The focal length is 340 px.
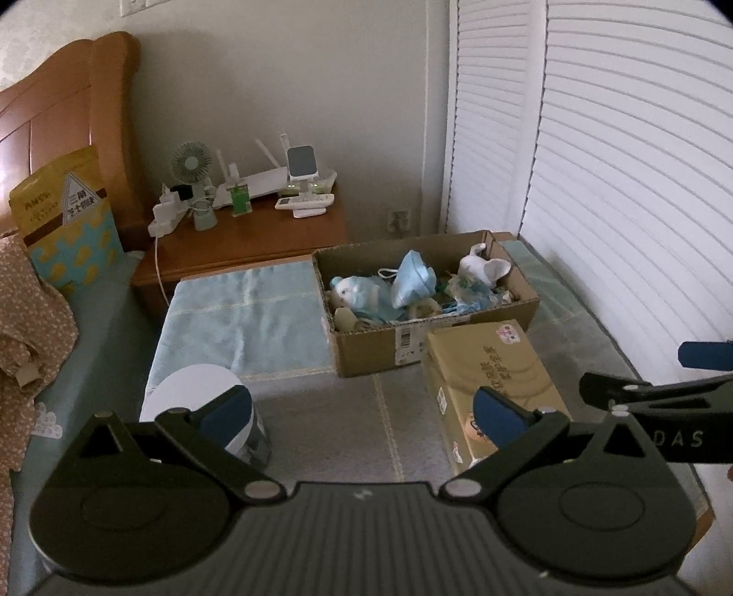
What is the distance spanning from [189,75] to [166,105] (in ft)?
0.348

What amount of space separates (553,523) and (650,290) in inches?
15.44

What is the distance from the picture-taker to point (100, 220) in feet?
1.985

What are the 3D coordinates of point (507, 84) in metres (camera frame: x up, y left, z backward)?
(0.442, -0.288, -0.523)

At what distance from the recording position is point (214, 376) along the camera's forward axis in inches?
10.20

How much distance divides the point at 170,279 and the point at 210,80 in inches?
21.86

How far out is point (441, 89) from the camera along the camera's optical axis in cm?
79.9

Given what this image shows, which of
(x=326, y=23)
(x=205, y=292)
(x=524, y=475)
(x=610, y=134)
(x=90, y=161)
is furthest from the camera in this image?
(x=326, y=23)

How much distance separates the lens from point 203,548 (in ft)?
0.134

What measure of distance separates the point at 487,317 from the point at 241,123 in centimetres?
83.2

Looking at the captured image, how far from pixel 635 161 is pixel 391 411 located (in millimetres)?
395

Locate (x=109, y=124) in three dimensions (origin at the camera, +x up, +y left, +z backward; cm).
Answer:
(43.5, 59.8, -55.1)

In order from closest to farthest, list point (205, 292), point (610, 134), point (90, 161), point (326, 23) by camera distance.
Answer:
point (610, 134), point (205, 292), point (90, 161), point (326, 23)

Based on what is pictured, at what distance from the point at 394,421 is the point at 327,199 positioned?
1.861 ft

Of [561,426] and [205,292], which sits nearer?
[561,426]

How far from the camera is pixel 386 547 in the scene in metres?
0.044

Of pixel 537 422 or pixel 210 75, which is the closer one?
pixel 537 422

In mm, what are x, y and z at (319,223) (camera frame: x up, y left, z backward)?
(182, 92, -713)

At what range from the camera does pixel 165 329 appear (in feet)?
1.306

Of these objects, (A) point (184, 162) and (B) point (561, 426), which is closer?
(B) point (561, 426)

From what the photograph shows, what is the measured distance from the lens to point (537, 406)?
232 mm

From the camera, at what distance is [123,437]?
0.065m

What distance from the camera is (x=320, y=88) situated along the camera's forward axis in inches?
30.52
